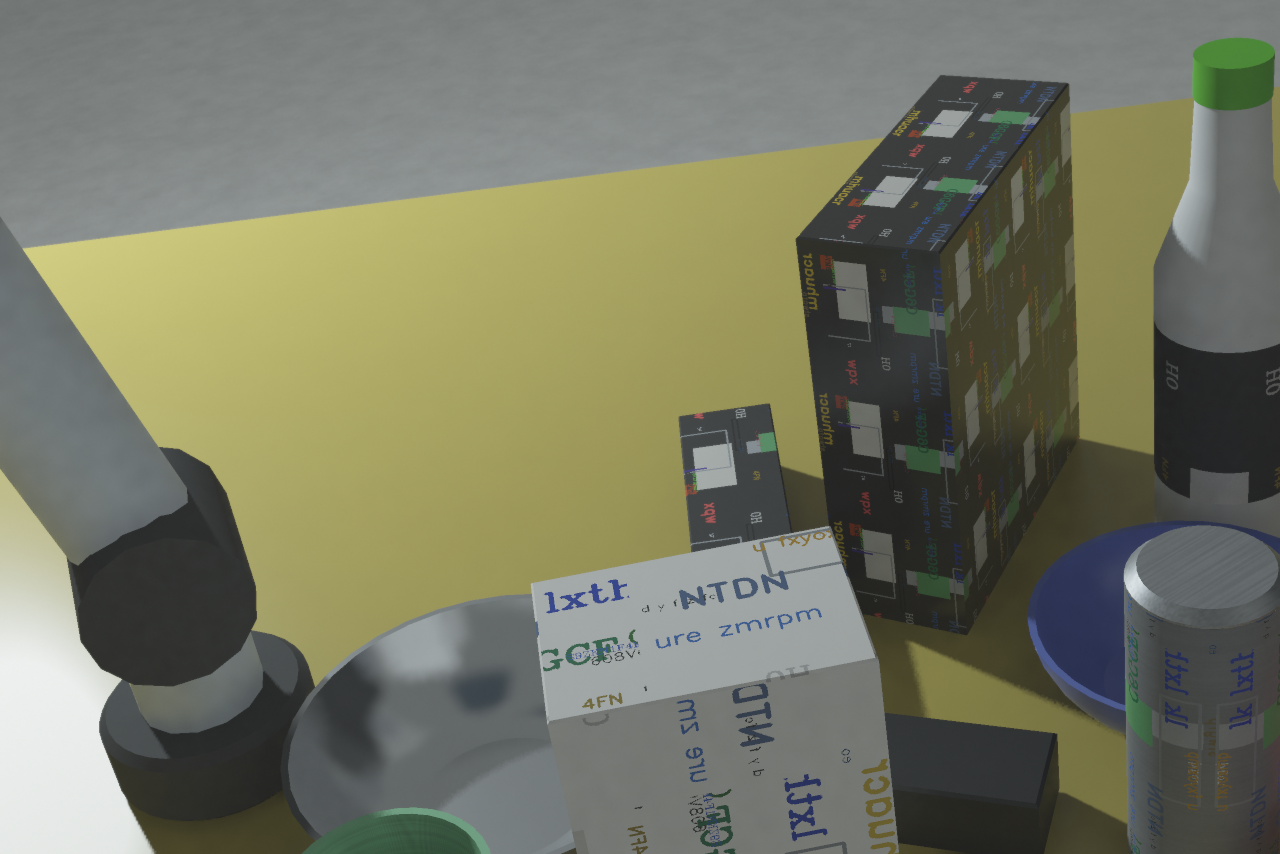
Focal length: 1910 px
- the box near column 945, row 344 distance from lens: 74.4 cm.
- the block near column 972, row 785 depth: 70.5 cm.
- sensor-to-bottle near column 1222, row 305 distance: 75.7 cm.
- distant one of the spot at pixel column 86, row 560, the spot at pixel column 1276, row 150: The spot at pixel column 1276, row 150.
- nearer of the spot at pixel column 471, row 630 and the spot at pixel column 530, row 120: The spot at pixel column 471, row 630.
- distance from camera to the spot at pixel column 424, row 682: 81.5 cm.
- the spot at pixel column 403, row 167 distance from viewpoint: 323.9 cm.
